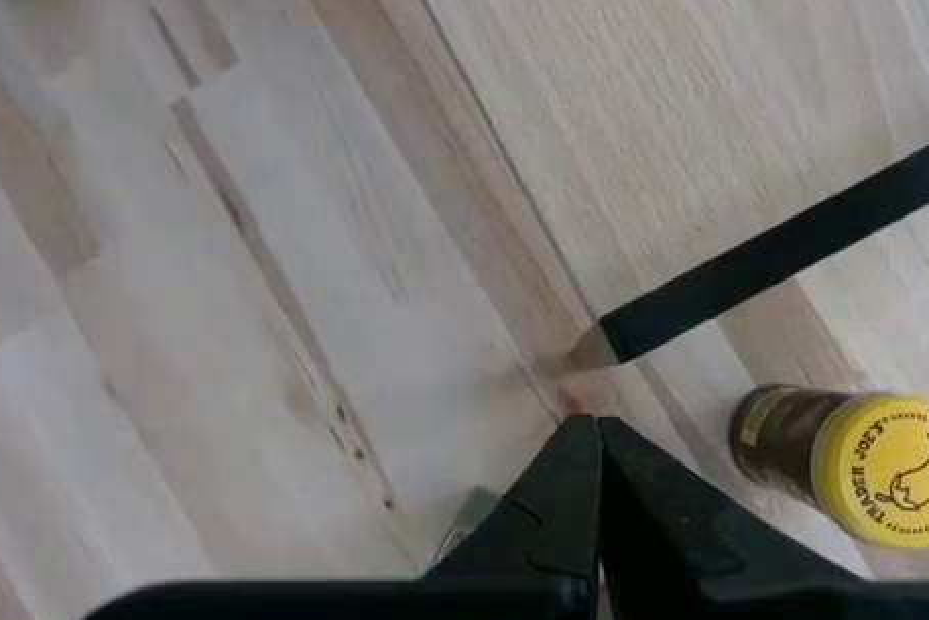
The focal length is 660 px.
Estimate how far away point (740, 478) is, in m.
0.31
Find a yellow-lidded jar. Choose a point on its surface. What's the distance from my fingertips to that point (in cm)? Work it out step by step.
Where the fingertips would meet: at (599, 442), depth: about 10.9 cm
Yellow-lidded jar: at (869, 456), depth: about 20.3 cm
Ahead = object depth - fingertip depth = 20.3 - 10.9 = 9.4 cm
Right of the fingertips: about 9.3 cm
Down from the fingertips: about 2.1 cm
Distance = sqrt(ahead^2 + right^2 + down^2) = sqrt(9.4^2 + 9.3^2 + 2.1^2) = 13.4 cm
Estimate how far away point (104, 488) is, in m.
0.31
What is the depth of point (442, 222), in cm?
31.7
